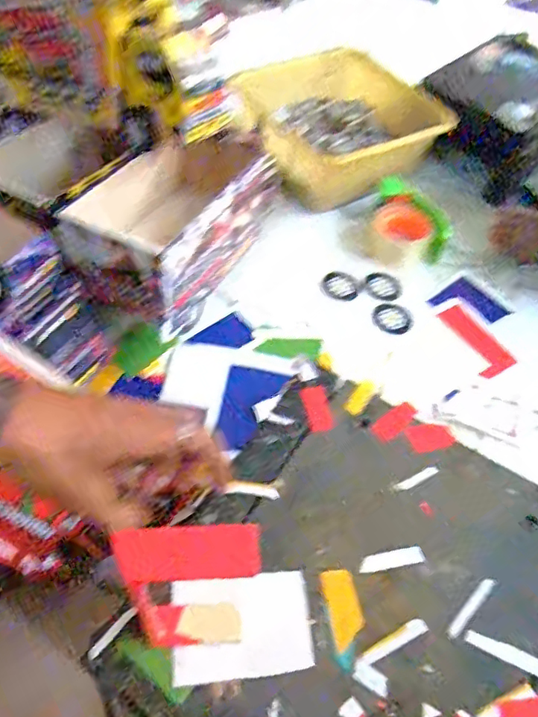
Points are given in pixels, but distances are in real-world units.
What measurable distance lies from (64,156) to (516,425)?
65.8cm

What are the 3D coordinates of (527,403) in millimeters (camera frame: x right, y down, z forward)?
(320, 56, 710)

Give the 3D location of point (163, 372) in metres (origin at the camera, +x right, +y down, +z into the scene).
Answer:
(-0.128, 0.017, 0.693)

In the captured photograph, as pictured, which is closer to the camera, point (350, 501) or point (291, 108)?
point (350, 501)

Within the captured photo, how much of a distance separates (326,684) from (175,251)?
0.411 m

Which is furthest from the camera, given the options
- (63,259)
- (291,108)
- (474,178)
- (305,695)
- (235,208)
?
(291,108)

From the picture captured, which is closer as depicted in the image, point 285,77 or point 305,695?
point 305,695

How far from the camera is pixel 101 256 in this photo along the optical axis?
1.976ft

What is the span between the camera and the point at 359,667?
350mm

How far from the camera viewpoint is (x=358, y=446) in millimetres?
441

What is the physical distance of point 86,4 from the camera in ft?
1.944

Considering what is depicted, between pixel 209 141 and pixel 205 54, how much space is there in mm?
629

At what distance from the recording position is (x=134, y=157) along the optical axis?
0.664 meters

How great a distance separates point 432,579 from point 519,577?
0.062 metres

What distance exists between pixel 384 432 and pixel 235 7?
3.677 feet

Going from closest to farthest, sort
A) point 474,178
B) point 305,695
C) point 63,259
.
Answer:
point 305,695 → point 63,259 → point 474,178

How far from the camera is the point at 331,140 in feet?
2.964

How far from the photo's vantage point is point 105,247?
0.601m

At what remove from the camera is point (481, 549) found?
400 millimetres

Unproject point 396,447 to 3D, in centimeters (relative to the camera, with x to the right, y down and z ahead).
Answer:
(9.8, 6.9, 44.3)

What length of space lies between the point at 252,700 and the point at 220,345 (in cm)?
44.4

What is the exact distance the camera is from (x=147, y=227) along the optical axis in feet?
2.451

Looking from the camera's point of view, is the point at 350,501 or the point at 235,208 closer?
the point at 350,501
